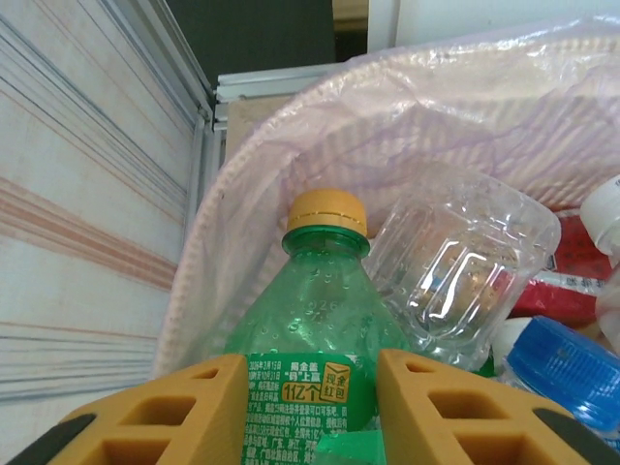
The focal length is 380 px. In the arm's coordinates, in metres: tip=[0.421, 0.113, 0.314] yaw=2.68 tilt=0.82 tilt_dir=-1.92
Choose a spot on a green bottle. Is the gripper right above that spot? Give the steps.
Green bottle: pixel (315, 320)
Spot straight below the gripper: (309, 367)
Error right in the image ≈ 0.001 m
Error up in the image ≈ 0.011 m
Image right, in the arm's axes = (cos(yaw), sin(yaw)) = (cos(2.68), sin(2.68)) = (-0.895, 0.445)
Image up, in the arm's axes = (-sin(yaw), cos(yaw)) = (-0.445, -0.895)
Move = error right · image right + error up · image up = 0.001 · (-0.895, 0.445) + 0.011 · (-0.445, -0.895) = (-0.006, -0.009) m
Goal = tip + move = (0.421, 0.113) + (-0.006, -0.009) = (0.415, 0.104) m
Length of the move = √((-0.006)² + (-0.009)²) = 0.011 m
Lined up (within 0.02 m)? 0.011 < 0.02, so yes
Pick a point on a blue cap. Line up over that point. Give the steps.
Blue cap: pixel (562, 368)
Spot straight below the gripper: (309, 367)
Error right in the image ≈ 0.068 m
Error up in the image ≈ -0.001 m
Image right, in the arm's axes = (cos(yaw), sin(yaw)) = (cos(2.68), sin(2.68)) = (-0.895, 0.445)
Image up, in the arm's axes = (-sin(yaw), cos(yaw)) = (-0.445, -0.895)
Move = error right · image right + error up · image up = 0.068 · (-0.895, 0.445) + (-0.001) · (-0.445, -0.895) = (-0.060, 0.031) m
Goal = tip + move = (0.421, 0.113) + (-0.060, 0.031) = (0.361, 0.144) m
Length of the move = √((-0.060)² + 0.031²) = 0.068 m
Lined up before moving (within 0.02 m)? 0.068 ≥ 0.02, so no
